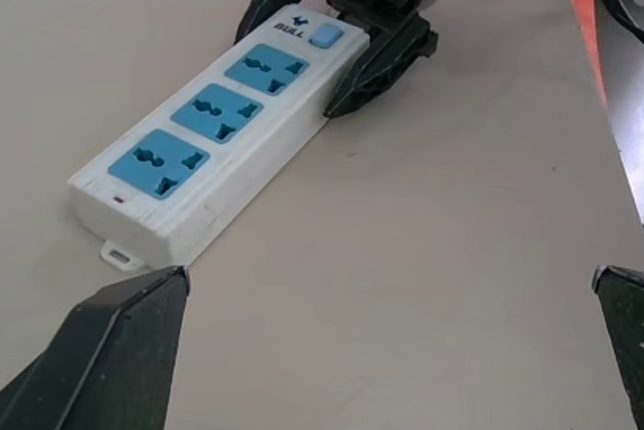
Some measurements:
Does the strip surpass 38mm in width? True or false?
True.
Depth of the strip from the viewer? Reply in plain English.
The depth is 294mm.
